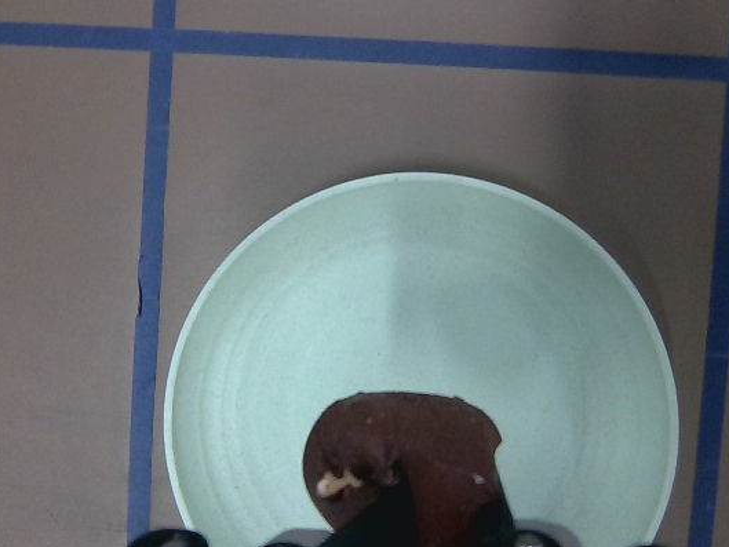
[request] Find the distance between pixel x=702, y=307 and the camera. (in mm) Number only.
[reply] 260
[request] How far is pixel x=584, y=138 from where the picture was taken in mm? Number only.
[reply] 260
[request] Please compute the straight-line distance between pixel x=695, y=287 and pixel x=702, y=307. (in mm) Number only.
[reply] 9
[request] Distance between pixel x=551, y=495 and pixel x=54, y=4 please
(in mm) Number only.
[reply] 296
